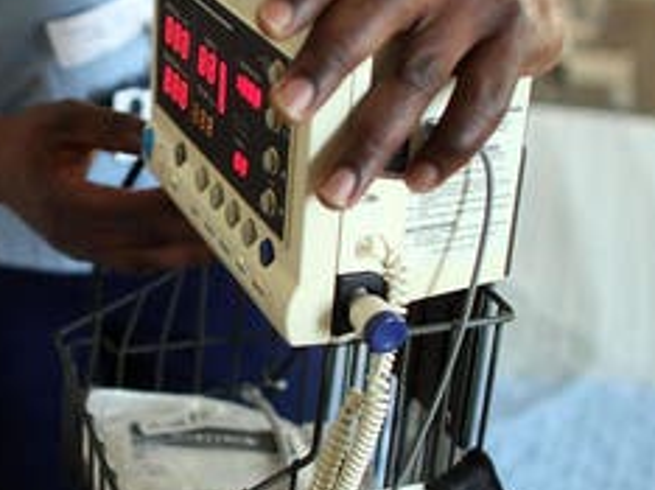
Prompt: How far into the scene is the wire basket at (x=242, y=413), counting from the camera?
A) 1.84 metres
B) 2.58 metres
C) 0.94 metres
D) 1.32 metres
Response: D

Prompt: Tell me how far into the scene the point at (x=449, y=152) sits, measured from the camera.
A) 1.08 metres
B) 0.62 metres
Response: A

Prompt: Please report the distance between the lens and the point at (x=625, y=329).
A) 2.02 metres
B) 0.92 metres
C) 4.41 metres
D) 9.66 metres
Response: A

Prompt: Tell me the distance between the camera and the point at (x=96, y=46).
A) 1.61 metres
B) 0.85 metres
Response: A

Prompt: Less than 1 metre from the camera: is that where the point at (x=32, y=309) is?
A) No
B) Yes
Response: A

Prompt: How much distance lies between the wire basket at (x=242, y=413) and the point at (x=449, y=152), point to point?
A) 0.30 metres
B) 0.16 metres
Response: A

